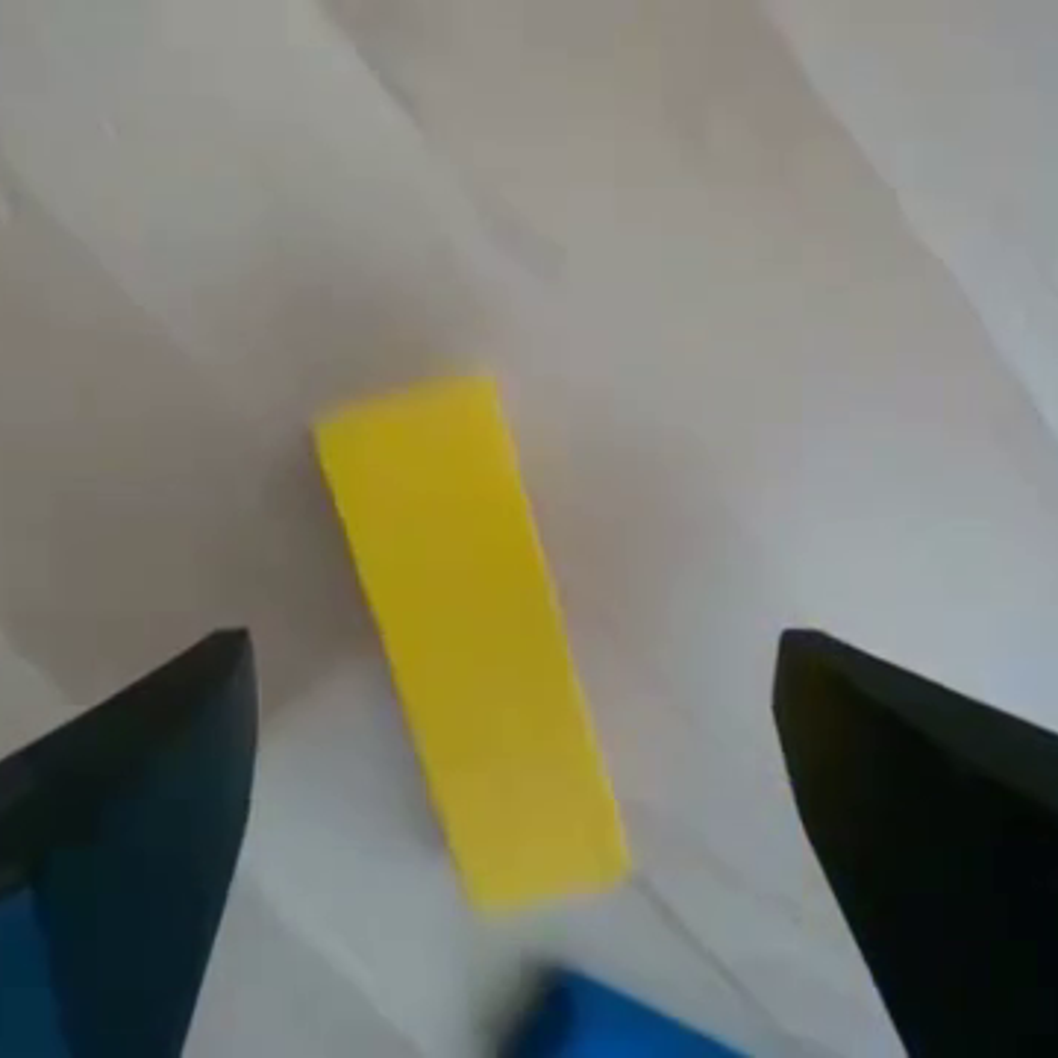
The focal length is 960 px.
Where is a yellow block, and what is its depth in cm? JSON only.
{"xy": [471, 636], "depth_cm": 12.3}
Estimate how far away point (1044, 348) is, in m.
0.141
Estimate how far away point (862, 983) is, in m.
0.157
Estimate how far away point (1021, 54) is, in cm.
13.4
